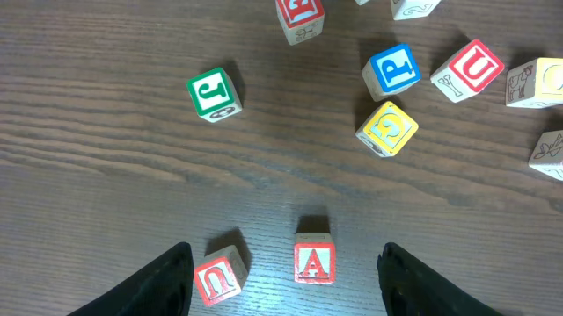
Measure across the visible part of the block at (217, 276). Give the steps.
Physical size ≈ 3.8 cm
Edges: (197, 286), (243, 265)
Apparent size = √((243 - 197)² + (286 - 265)²) = 51 px
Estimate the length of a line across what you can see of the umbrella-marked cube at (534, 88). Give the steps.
Physical size ≈ 3.6 cm
Edges: (534, 61), (534, 108)
Apparent size = 108 - 61 = 47 px
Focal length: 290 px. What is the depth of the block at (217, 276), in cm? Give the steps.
Depth = focal length · physical size / apparent size = 290 · 3.8 / 51 = 21.6 cm
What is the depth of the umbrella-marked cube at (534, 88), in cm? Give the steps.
Depth = focal length · physical size / apparent size = 290 · 3.6 / 47 = 22.2 cm
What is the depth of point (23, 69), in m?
0.255
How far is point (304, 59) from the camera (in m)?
0.242
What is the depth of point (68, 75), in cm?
25.3
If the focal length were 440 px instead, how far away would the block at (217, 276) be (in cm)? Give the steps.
Depth = focal length · physical size / apparent size = 440 · 3.8 / 51 = 32.8 cm
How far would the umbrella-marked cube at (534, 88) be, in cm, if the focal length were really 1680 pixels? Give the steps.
Depth = focal length · physical size / apparent size = 1680 · 3.6 / 47 = 128.7 cm
